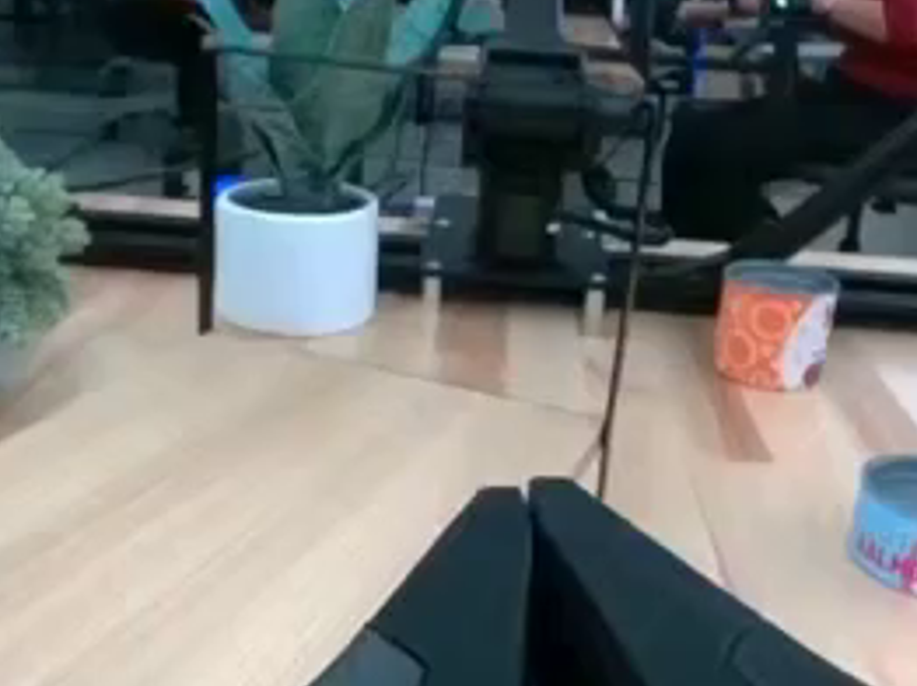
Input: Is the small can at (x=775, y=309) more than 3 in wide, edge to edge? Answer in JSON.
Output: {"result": false}
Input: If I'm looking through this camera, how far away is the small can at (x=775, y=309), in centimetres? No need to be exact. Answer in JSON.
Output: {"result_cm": 63}
